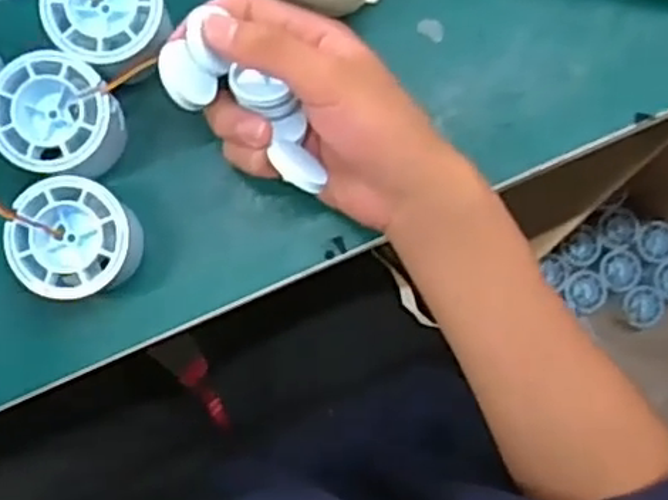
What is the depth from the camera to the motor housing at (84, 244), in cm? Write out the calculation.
Opposite edges: (2, 238), (144, 238)
Physical size parallel to the image plane ≈ 7.0 cm
Apparent size = 144 - 2 = 142 px
Focal length ≈ 820 px
Distance from the camera = focal length * physical size / apparent size = 820 * 7.0 / 142 = 40.4 cm
